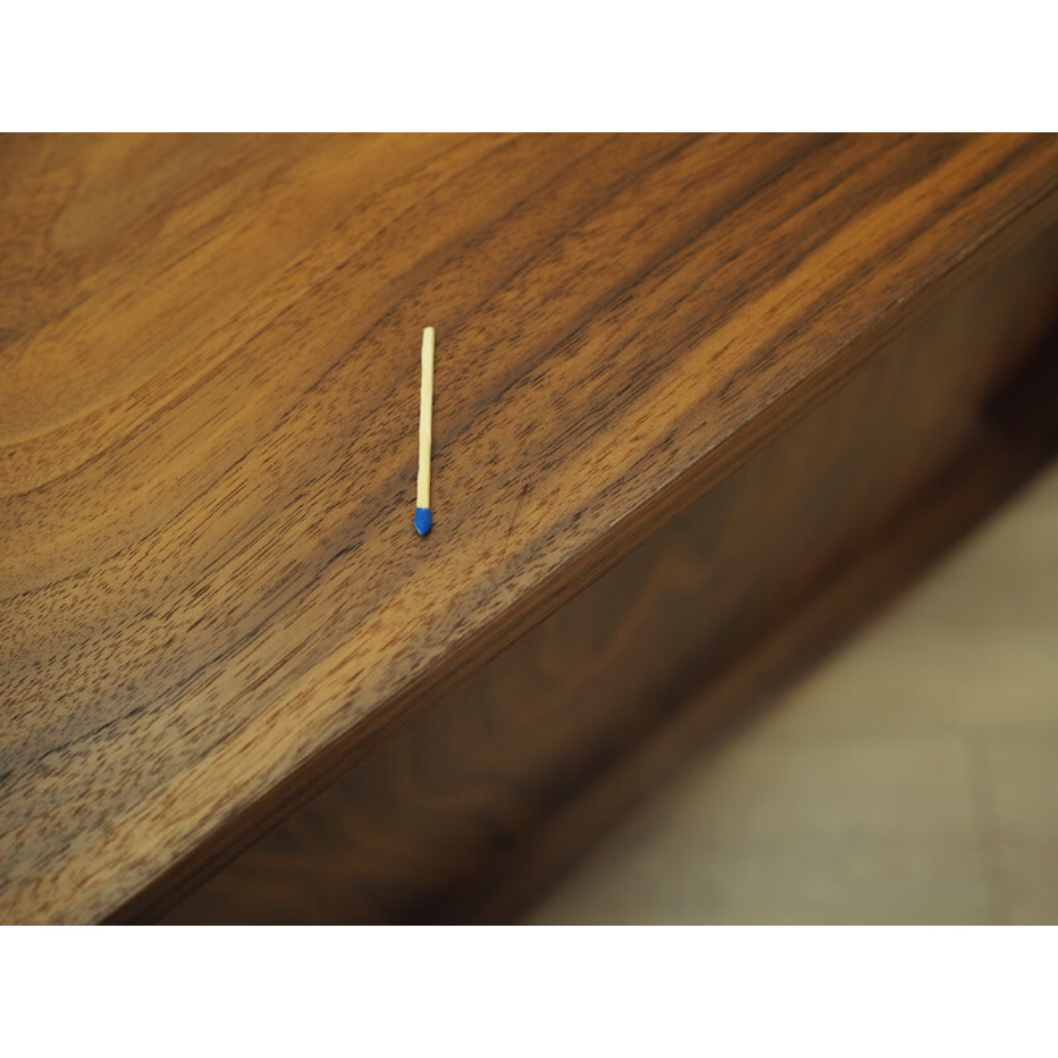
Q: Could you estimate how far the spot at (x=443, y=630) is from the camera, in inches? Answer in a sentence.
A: The spot at (x=443, y=630) has a depth from the camera of 11.7 inches.
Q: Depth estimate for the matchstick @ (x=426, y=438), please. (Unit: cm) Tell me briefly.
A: From the lens, the matchstick @ (x=426, y=438) is about 31.9 centimeters away.
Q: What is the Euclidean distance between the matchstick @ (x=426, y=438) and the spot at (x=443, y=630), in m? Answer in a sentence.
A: The distance from the matchstick @ (x=426, y=438) to the spot at (x=443, y=630) is 0.042 meters.
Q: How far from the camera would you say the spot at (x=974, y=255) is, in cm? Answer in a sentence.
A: The spot at (x=974, y=255) appears at a camera distance of 34.3 centimeters.
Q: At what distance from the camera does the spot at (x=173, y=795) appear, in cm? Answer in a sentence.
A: From the viewpoint of this photo, the spot at (x=173, y=795) is 28.1 centimeters away.
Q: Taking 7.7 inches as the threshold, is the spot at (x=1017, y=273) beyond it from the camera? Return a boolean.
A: True
